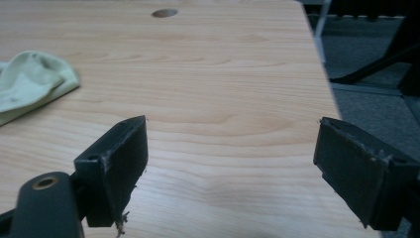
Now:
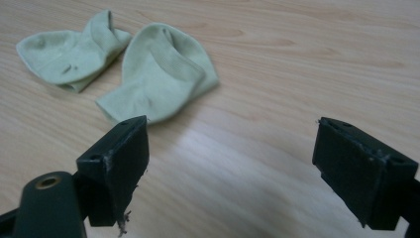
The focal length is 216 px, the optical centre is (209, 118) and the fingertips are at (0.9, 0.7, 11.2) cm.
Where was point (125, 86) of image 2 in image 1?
out of view
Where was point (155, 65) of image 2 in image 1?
[25, 79]
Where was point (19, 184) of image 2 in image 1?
out of view
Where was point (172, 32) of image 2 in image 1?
[42, 56]
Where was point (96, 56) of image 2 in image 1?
out of view
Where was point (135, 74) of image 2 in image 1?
[8, 88]
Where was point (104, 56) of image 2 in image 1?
out of view
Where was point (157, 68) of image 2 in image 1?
[27, 81]
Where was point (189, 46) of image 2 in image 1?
[58, 65]
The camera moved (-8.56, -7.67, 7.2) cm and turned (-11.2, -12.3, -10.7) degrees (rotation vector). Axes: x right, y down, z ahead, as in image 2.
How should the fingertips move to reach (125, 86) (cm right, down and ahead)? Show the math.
Match in image 1: out of view, so can't triangulate
Estimated depth ≈ 16.8 cm
Right of the camera = (x − centre x) × depth / focal length = (125 − 209) × 16.8 / 216 = -6.5 cm
Down from the camera = (y − centre y) × depth / focal length = (86 − 118) × 16.8 / 216 = -2.5 cm
Offset = (right, down, depth) − fingertips = (-6.5, -2.5, 16.8) − (0.9, 0.7, 11.2) = (-7.4, -3.2, 5.6) cm
Between the fingers? no
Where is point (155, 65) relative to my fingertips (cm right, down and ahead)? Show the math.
Match in image 1: (25, 79)
Lens distortion: small
Without the rotation = (25, 79) rotated by (11.2, 12.3, 10.7) degrees = (97, 14)
Disparity in x = 97 − 155 = -58 px
Pixels from centre = 97 − 209 = -112 px
Depth = (focal length × move right − pixels from centre × move ahead) / disparity = (216 × (-8.56) − (-112) × 7.2) / (-58) = (-1848.96 − (-806.4)) / (-58) = -1042.56 / (-58) = 18.0 cm
Right of the camera = (x − centre x) × depth / focal length = (155 − 209) × 18.0 / 216 = -4.5 cm
Down from the camera = (y − centre y) × depth / focal length = (65 − 118) × 18.0 / 216 = -4.4 cm
Offset = (right, down, depth) − fingertips = (-4.5, -4.4, 18.0) − (0.9, 0.7, 11.2) = (-5.4, -5.1, 6.8) cm
Between the fingers? no
